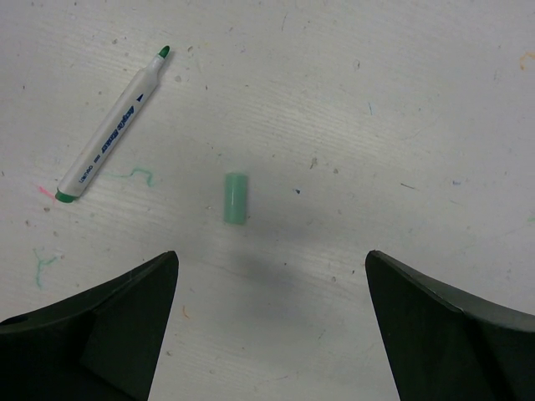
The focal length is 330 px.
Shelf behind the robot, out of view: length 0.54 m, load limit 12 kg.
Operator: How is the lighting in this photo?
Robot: The lighting is rather dim and soft, with the table looking greyish.
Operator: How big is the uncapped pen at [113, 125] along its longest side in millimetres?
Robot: Approximately 111 mm.
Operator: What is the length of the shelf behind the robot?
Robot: The shelf behind the robot is 0.54 m long.
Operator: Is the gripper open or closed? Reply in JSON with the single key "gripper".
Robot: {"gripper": "open"}
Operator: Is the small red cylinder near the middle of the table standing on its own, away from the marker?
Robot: Yes, but it's green, not red.
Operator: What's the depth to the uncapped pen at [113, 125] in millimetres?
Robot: Approximately 191 mm.
